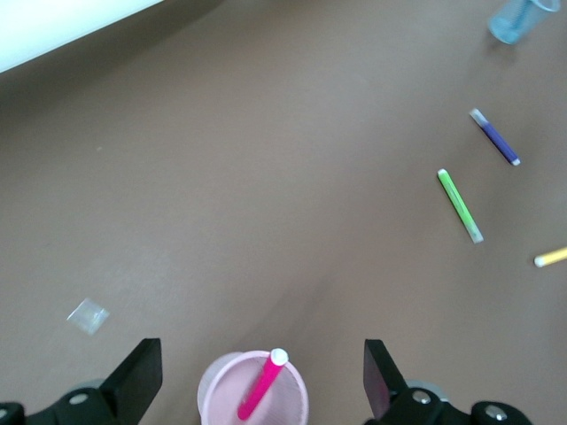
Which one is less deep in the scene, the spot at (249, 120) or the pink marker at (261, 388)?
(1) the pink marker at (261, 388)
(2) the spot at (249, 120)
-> (1)
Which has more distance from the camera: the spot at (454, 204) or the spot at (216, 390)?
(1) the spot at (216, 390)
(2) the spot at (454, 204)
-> (2)
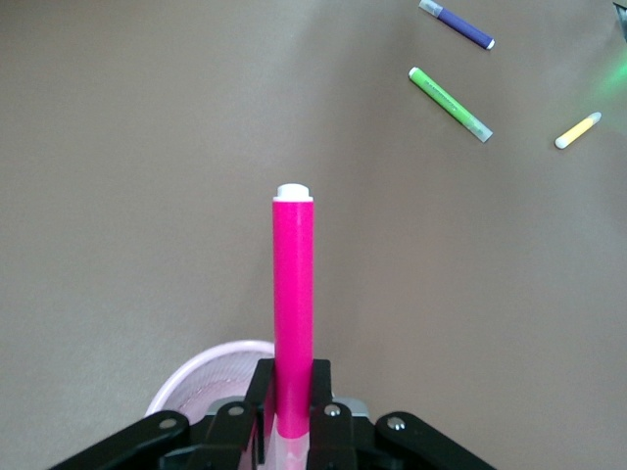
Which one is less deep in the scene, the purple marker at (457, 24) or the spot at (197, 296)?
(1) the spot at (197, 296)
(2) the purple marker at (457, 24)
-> (1)
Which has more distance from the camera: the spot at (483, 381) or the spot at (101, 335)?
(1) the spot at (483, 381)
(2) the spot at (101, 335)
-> (1)
